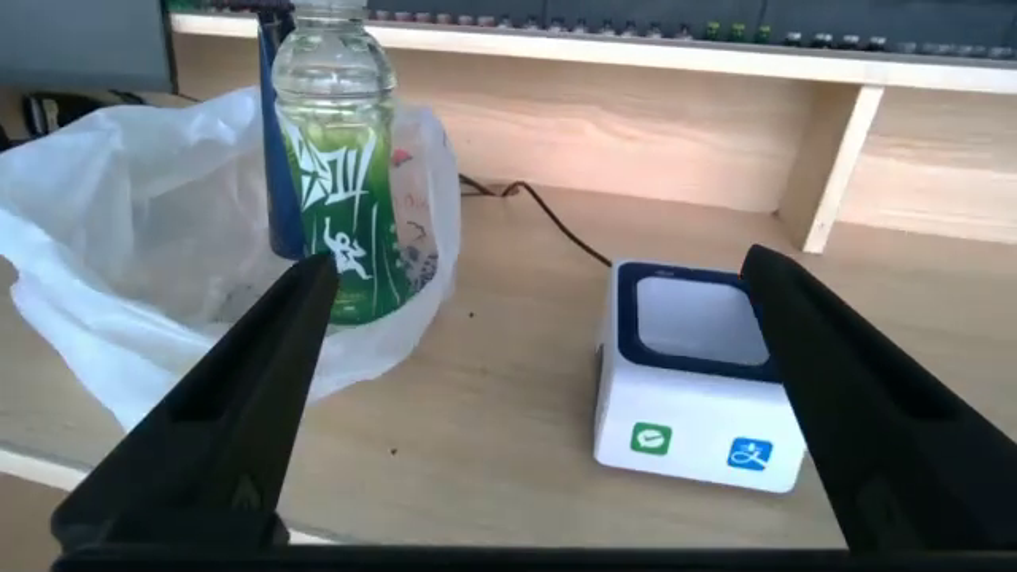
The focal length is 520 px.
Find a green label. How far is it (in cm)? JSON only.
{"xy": [337, 153], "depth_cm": 27.4}
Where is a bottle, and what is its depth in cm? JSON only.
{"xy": [334, 78], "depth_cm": 25.6}
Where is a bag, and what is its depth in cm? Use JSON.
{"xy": [135, 248], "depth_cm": 32.7}
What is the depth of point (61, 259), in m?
0.251
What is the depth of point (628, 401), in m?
0.237
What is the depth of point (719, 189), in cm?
61.9
